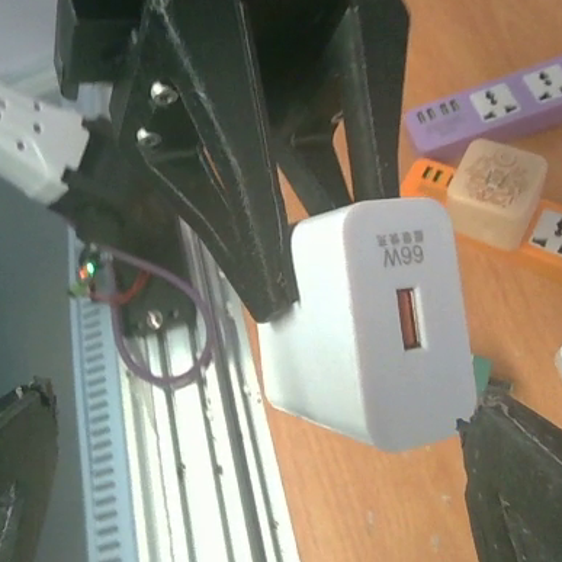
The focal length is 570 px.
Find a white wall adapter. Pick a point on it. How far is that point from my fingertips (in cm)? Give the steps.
Where the fingertips would meet: at (260, 417), depth ≈ 9.5 cm
White wall adapter: at (366, 357), depth ≈ 11.3 cm
Ahead = object depth - fingertip depth = 11.3 - 9.5 = 1.8 cm
Right of the fingertips ≈ 2.1 cm
Down from the fingertips ≈ -0.6 cm
Total distance = √(ahead² + right² + down²) = √(1.8² + 2.1² + (-0.6)²) = 2.8 cm
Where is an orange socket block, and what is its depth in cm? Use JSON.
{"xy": [427, 179], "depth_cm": 48.7}
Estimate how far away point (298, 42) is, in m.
0.169
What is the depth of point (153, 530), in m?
0.437
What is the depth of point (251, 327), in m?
0.501
